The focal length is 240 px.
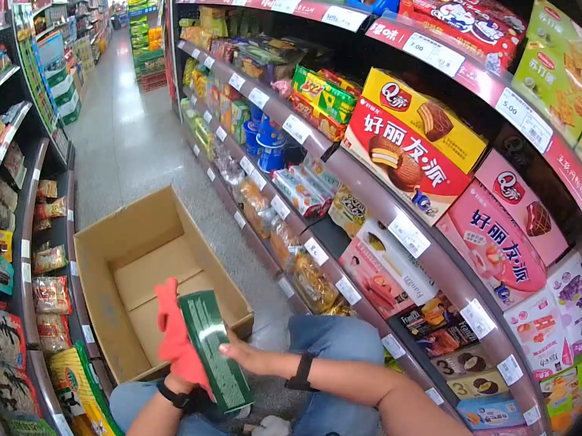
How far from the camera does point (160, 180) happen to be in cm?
124.6

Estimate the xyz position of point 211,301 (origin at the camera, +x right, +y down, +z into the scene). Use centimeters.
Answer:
(-12.3, 13.3, 34.6)

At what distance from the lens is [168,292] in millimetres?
346

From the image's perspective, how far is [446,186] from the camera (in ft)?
1.059

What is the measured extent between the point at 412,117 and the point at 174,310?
0.474 m

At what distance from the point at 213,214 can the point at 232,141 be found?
410 mm

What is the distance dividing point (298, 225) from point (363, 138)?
370 millimetres

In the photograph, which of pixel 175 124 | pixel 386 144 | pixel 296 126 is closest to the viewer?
pixel 386 144

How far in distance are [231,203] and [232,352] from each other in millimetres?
937

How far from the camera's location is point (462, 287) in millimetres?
325

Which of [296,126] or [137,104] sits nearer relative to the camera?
[296,126]

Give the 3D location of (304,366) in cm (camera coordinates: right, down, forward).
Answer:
(2.7, 25.7, 35.8)

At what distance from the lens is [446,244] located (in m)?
0.351

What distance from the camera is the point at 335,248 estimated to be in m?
0.661

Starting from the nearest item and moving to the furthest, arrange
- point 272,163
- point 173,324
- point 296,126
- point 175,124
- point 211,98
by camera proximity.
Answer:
point 173,324
point 296,126
point 272,163
point 211,98
point 175,124

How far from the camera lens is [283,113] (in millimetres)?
543

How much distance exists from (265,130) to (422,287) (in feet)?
1.992

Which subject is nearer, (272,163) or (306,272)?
(306,272)

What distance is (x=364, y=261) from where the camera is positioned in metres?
0.555

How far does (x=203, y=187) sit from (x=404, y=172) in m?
1.100

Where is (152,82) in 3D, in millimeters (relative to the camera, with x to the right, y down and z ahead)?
(-1292, -1271, 1714)

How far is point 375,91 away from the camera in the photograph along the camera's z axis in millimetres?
348

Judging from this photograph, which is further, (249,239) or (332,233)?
(249,239)
